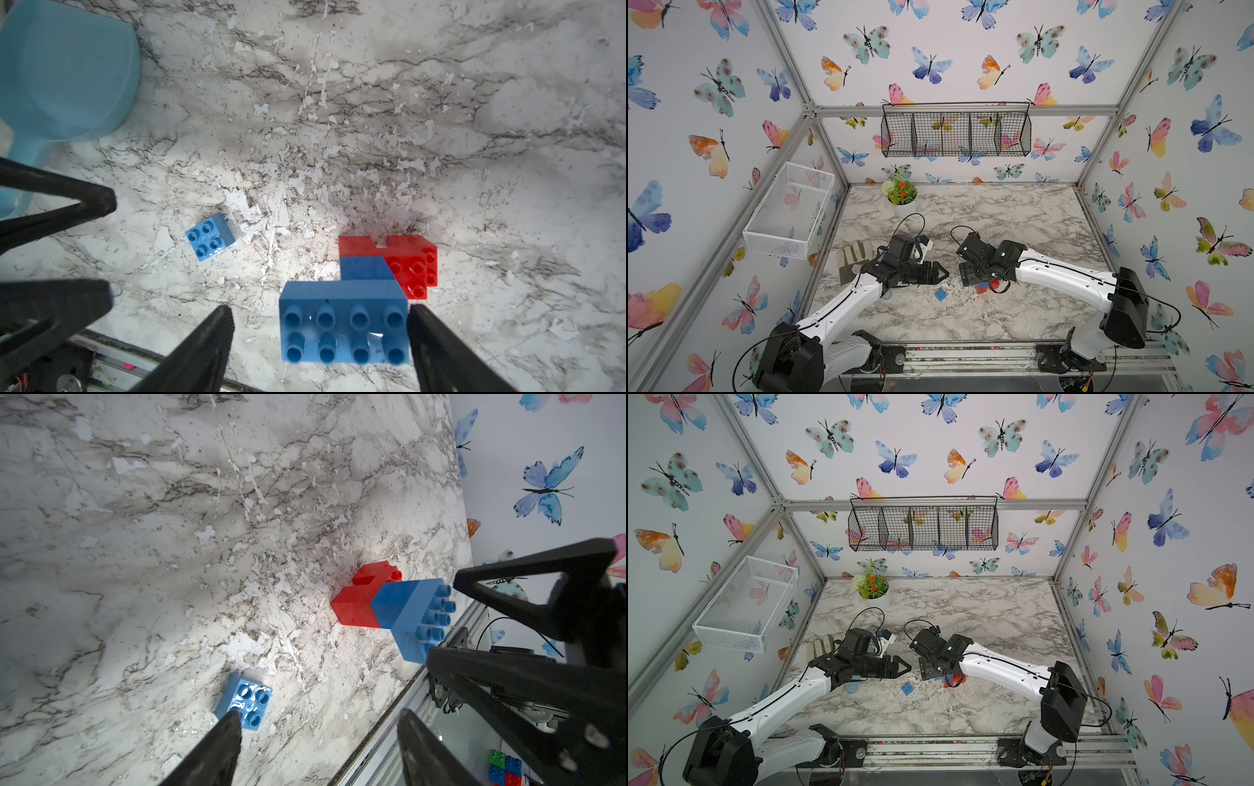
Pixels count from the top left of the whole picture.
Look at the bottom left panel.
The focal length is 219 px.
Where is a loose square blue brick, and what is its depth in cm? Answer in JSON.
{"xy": [245, 700], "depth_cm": 17.4}
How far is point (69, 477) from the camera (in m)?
0.130
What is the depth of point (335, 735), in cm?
26.2
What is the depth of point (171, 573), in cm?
16.1
